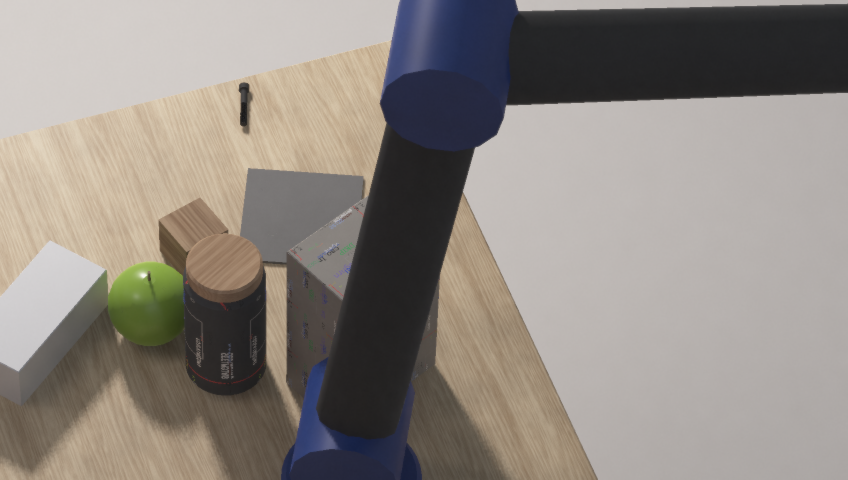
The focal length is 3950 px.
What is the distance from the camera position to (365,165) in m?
3.366

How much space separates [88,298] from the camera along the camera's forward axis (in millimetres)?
3222

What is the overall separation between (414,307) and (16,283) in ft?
1.489

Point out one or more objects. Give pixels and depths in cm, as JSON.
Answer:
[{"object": "box", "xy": [46, 316], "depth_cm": 319.8}, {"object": "tile", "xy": [292, 207], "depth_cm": 333.2}]

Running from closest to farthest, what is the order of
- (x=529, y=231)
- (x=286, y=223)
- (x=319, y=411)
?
(x=319, y=411), (x=286, y=223), (x=529, y=231)

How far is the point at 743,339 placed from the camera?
4.022 meters

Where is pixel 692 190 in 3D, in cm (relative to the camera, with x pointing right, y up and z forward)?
(28.1, 5.2, 414.2)

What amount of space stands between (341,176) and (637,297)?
764mm

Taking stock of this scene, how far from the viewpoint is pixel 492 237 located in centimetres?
409.5

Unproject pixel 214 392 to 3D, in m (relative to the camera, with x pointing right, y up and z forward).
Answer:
(-0.170, -0.124, 3.203)

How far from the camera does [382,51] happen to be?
3446mm

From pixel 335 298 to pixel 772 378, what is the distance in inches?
40.33

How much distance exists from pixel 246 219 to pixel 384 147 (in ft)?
1.810

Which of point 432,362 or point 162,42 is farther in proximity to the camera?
point 162,42

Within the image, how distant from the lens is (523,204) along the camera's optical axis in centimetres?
412.3

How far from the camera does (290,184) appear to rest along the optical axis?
334.7cm

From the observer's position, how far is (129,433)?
3186 millimetres

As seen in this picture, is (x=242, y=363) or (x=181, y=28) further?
(x=181, y=28)
